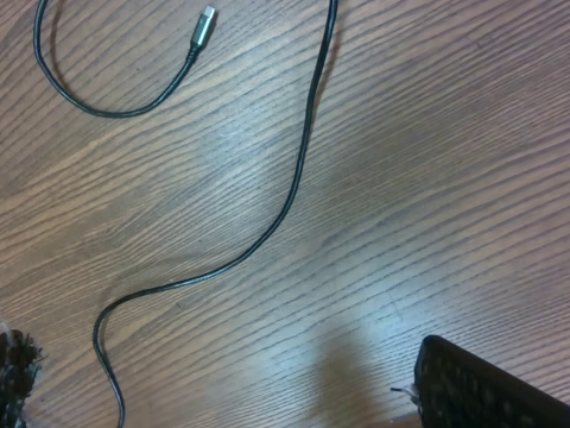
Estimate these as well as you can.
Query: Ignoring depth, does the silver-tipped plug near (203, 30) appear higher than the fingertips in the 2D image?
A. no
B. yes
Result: B
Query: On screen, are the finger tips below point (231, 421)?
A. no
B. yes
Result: A
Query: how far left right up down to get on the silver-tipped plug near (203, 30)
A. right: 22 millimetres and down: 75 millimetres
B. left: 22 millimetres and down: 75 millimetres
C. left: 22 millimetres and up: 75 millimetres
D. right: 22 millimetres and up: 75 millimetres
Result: C
